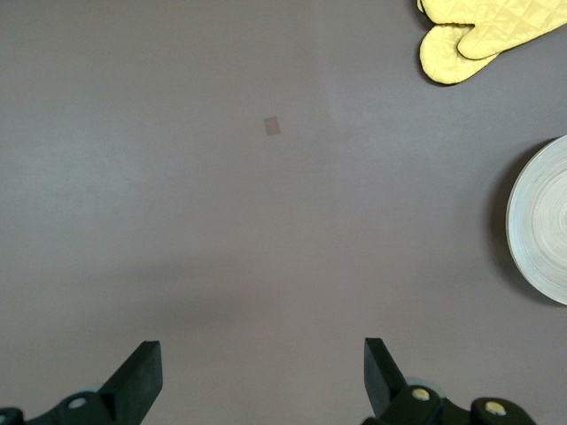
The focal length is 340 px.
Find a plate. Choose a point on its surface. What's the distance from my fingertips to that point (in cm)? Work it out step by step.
Where the fingertips would meet: pixel (264, 346), depth: about 16.4 cm
Plate: pixel (536, 220), depth: about 57.0 cm
Ahead = object depth - fingertip depth = 57.0 - 16.4 = 40.6 cm
Right of the fingertips: about 43.0 cm
Down from the fingertips: about -5.5 cm
Total distance = sqrt(ahead^2 + right^2 + down^2) = sqrt(40.6^2 + 43.0^2 + (-5.5)^2) = 59.4 cm
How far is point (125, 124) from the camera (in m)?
0.59
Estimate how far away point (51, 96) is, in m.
0.59
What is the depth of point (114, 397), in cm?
11.4
